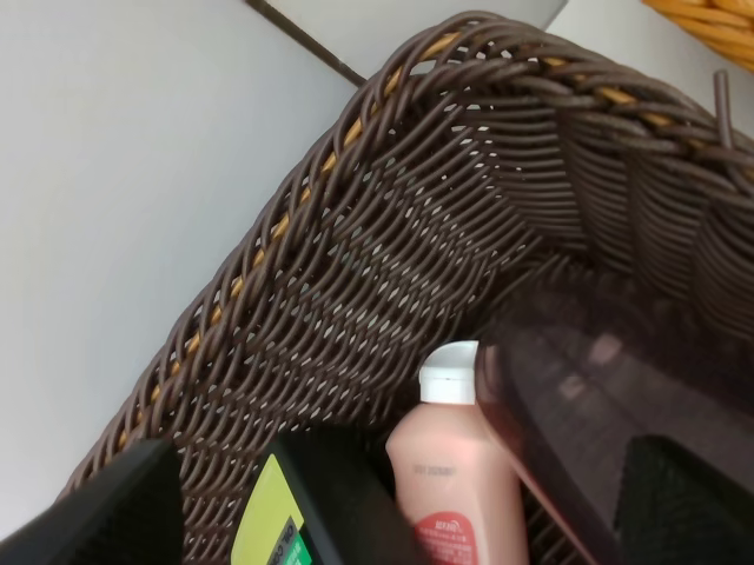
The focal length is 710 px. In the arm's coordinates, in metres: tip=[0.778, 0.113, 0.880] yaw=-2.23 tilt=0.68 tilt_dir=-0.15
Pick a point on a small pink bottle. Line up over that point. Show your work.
Small pink bottle: pixel (454, 483)
Where the gripper would land: (520, 439)
Gap right in the image: about -0.020 m
Gap up in the image: about -0.013 m
Image right, in the arm's axes = (cos(yaw), sin(yaw)) = (cos(-2.23), sin(-2.23)) = (-0.612, -0.790)
Image up, in the arm's axes = (-sin(yaw), cos(yaw)) = (0.790, -0.612)
Move = gap right * image right + gap up * image up = -0.020 * (-0.612, -0.790) + (-0.013) * (0.790, -0.612) = (0.002, 0.024) m
Target = tip + move = (0.778, 0.113) + (0.002, 0.024) = (0.780, 0.137) m
Distance to move = sqrt(0.002^2 + 0.024^2) = 0.024 m
Lined up before the move (within 0.02 m)? 0.024 >= 0.02, so no
